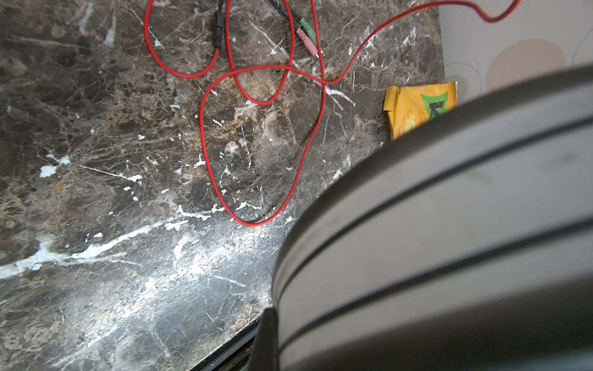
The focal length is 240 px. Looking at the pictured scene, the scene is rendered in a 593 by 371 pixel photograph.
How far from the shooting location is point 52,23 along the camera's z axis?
0.164 metres

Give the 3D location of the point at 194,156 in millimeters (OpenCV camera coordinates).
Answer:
(-102, -27, 228)

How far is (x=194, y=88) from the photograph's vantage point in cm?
22.2

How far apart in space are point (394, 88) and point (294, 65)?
183mm

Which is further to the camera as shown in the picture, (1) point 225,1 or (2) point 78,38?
(1) point 225,1

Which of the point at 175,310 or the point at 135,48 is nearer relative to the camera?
the point at 135,48

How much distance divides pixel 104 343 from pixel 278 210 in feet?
0.646

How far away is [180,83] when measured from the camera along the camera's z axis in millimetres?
216

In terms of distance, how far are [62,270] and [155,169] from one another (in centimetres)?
10.1

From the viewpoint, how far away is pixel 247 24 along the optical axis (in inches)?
9.76

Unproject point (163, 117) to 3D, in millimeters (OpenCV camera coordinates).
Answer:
(-123, -58, 209)

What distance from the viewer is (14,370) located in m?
0.165

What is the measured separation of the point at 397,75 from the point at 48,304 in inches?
19.63

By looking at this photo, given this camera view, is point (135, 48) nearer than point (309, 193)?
Yes

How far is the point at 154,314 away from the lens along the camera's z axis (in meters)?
0.217

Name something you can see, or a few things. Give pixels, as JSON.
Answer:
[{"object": "silver headband", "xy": [460, 213]}]

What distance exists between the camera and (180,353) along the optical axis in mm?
234

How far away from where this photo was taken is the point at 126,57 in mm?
191
